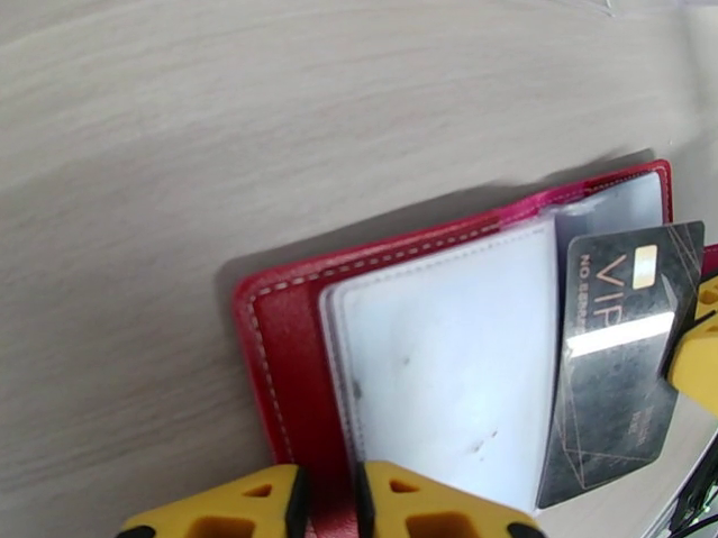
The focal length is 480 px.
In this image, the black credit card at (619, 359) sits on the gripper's right.
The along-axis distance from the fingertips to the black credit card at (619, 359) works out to 2.5cm.
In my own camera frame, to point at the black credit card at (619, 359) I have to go up.
